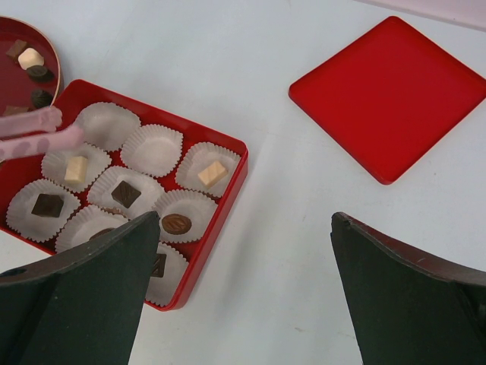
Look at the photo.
Quick check: fingertips to the red box located at x=17, y=172, along the approach axis, how far (inches)?
Answer:
5.8 inches
The red square located at x=392, y=93, left of the hand or right of it?
Answer:
right
Looking at the image, how far left or right of the fingertips is the red box located at x=17, y=172 (inches)?
Answer:
left by 10.6 inches
Would the gripper still be short of the red square located at x=392, y=93 after advancing 29 inches in the direction it points? Write 1 for yes and 0 for no.
Answer:
0
